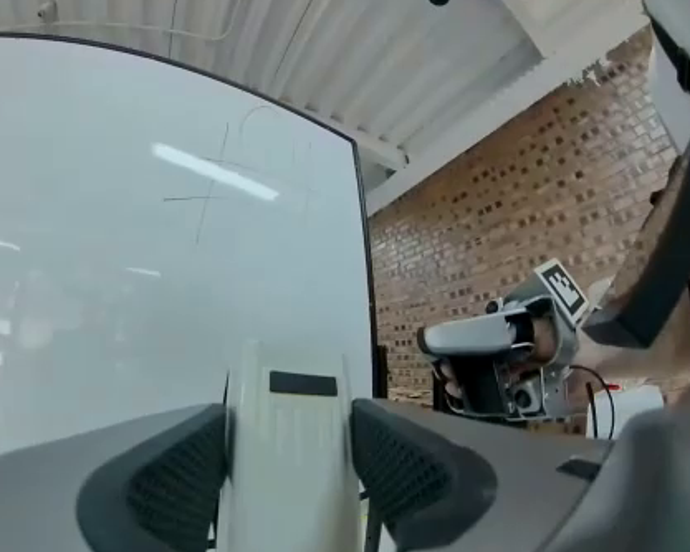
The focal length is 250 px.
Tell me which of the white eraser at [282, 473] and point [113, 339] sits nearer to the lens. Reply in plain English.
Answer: When the white eraser at [282, 473] and point [113, 339] are compared by distance to the camera, the closer is the white eraser at [282, 473].
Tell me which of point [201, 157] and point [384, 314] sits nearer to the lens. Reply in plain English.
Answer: When point [201, 157] and point [384, 314] are compared by distance to the camera, the closer is point [201, 157].
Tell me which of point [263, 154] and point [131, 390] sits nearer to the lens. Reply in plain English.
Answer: When point [263, 154] and point [131, 390] are compared by distance to the camera, the closer is point [131, 390].
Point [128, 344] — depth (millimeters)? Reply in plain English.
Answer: Seen from the camera, point [128, 344] lies at a depth of 230 millimetres.
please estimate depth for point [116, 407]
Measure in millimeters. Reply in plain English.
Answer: The depth of point [116, 407] is 200 millimetres.
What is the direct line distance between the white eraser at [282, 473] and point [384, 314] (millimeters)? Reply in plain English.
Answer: Straight-line distance, the white eraser at [282, 473] to point [384, 314]: 2362 millimetres.
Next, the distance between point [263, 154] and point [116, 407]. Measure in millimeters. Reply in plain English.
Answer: The vector from point [263, 154] to point [116, 407] has a length of 493 millimetres.
